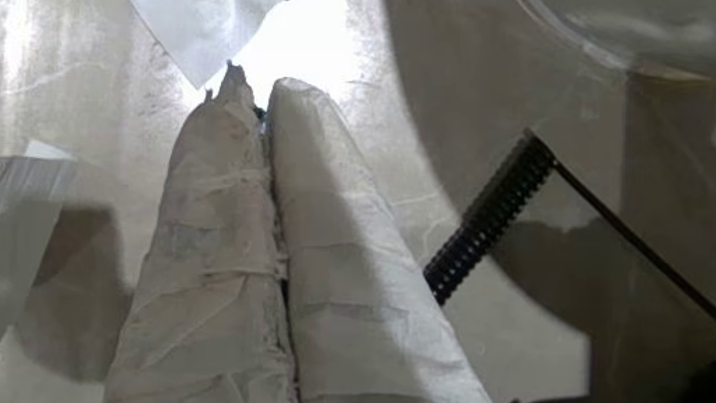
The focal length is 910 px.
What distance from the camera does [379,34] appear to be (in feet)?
2.038

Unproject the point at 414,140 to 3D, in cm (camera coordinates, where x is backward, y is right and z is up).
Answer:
(-61.8, 3.4, 4.0)

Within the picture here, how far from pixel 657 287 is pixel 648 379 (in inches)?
2.44

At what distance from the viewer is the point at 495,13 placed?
633 mm

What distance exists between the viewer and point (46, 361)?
23.62 inches

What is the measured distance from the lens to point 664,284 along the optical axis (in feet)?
2.151

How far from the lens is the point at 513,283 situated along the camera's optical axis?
0.636m

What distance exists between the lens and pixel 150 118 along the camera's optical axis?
0.607 m

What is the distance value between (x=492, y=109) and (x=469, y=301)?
0.127 metres

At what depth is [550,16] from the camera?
0.638 meters

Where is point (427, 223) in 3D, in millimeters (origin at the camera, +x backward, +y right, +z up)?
(-624, 42, -14)

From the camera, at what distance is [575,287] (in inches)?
25.36

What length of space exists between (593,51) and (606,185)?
0.090 metres

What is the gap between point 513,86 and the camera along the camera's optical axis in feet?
2.071

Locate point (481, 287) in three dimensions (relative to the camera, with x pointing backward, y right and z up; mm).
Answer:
(-633, 78, -56)

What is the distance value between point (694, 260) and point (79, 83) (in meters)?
0.427
